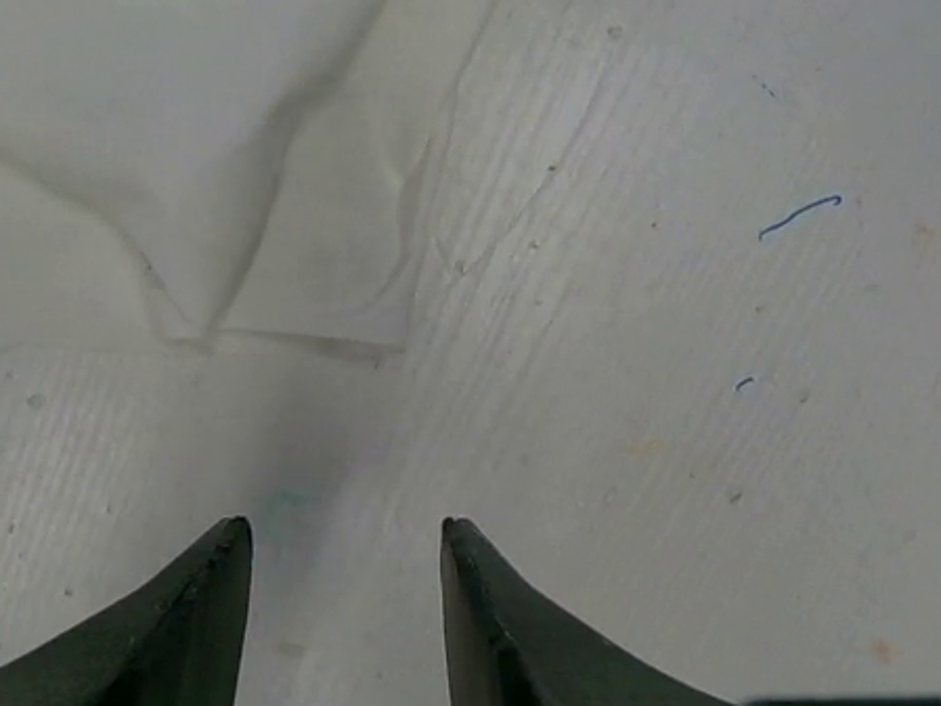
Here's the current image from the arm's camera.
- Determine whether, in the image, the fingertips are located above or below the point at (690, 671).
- Above.
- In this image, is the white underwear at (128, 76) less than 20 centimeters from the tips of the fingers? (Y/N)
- Y.
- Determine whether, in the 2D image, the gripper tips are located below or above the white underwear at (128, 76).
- Below.
